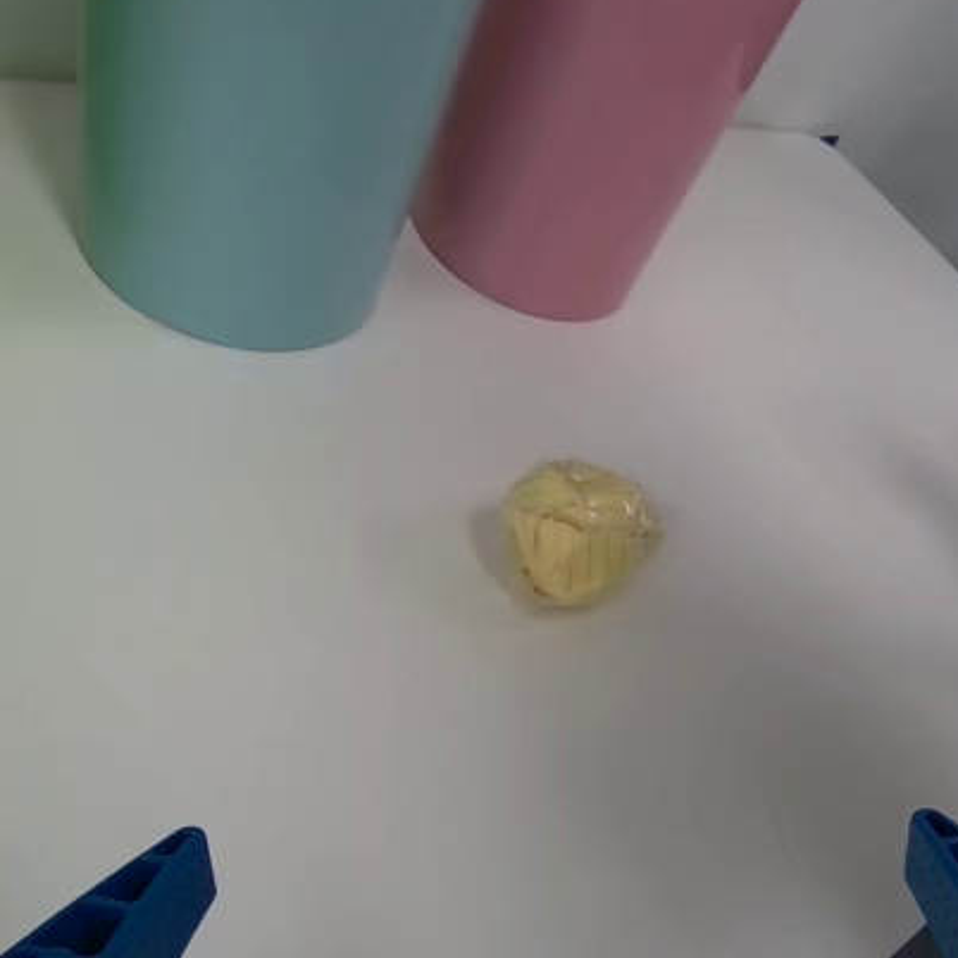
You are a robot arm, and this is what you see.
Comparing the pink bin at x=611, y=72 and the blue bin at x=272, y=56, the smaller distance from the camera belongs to the blue bin.
